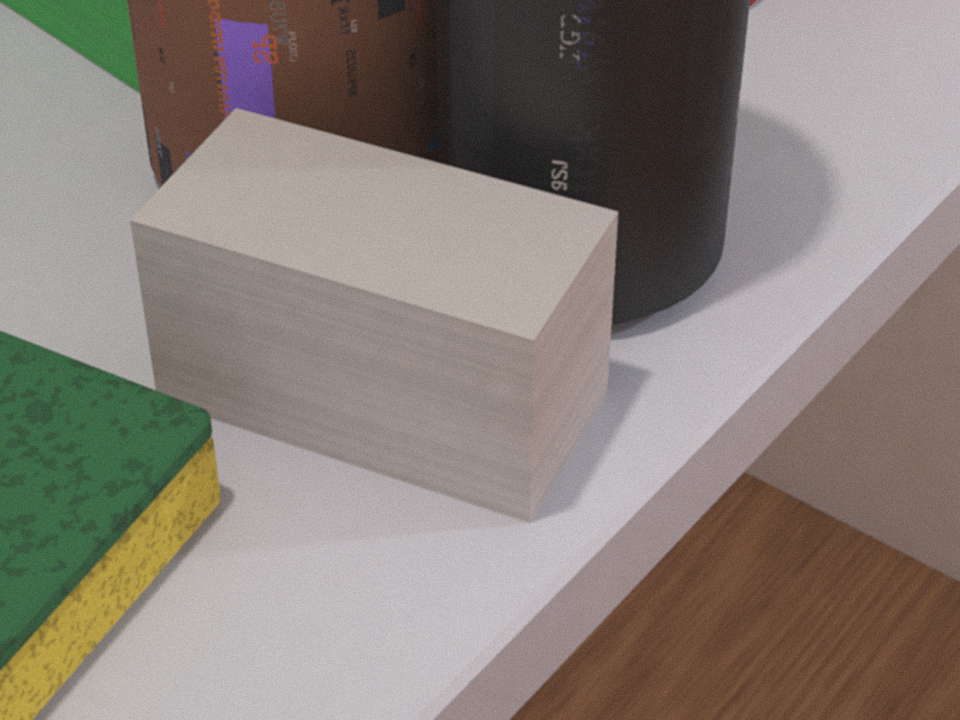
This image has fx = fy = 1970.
Is the surface at column 665, row 257 further back in the scene than the surface at column 0, row 591?
A) No B) Yes
B)
Checking: how far is the block at pixel column 380, row 308 from the surface at column 816, row 419?
A) 23.2 inches B) 45.0 inches
B)
In terms of distance from the camera, does the surface at column 816, row 419 exceed the block at pixel column 380, row 308?
A) Yes B) No
A)
